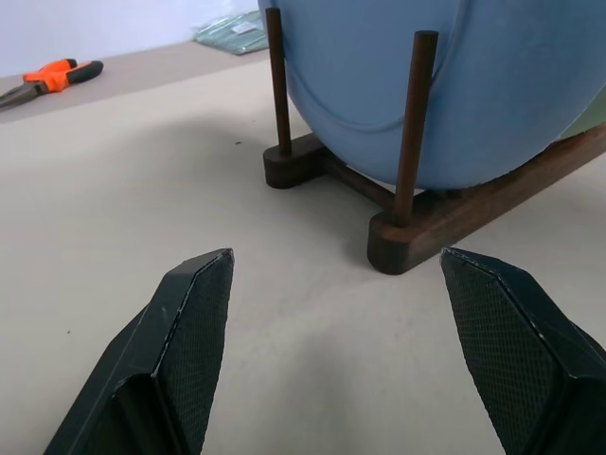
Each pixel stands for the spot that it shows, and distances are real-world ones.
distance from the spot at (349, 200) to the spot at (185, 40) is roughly 53.0 cm
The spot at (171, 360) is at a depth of 6.3 cm.
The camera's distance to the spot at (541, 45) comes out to 11.3 cm.
